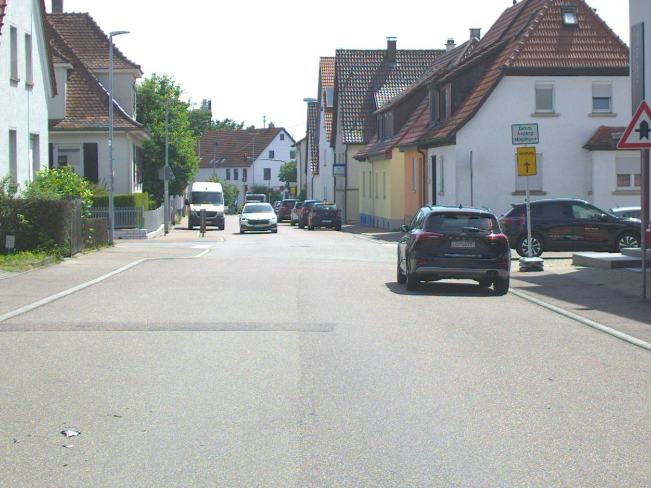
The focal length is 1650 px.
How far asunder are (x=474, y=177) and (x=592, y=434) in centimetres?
4846

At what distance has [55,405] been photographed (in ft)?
41.3

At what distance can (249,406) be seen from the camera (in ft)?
40.6

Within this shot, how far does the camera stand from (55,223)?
37.5 m

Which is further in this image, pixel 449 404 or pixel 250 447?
pixel 449 404

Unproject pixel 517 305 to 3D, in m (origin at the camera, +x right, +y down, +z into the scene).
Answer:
(3.00, 0.95, 25.65)

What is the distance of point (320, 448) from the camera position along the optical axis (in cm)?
1045

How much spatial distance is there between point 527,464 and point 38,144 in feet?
118

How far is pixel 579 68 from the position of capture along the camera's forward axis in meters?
59.2

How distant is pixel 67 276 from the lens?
31.5 meters

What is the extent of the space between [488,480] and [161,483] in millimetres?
1802

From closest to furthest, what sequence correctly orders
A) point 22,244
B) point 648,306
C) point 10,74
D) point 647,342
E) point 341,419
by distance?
point 341,419
point 647,342
point 648,306
point 22,244
point 10,74

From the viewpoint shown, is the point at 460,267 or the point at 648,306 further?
the point at 460,267

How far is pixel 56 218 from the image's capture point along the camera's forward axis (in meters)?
37.6

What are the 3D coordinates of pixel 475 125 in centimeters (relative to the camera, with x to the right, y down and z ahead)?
(539, -422, 5910)

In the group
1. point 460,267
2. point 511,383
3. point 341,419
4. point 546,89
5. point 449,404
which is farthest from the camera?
point 546,89

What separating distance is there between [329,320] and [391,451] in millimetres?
11291

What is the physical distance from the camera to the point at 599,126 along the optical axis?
5958 centimetres

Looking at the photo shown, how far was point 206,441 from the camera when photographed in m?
10.6

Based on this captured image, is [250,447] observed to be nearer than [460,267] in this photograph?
Yes

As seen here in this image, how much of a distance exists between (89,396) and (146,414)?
49.5 inches

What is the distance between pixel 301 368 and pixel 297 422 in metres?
3.88

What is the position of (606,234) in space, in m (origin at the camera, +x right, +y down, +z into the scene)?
(7.74, -0.27, 45.20)
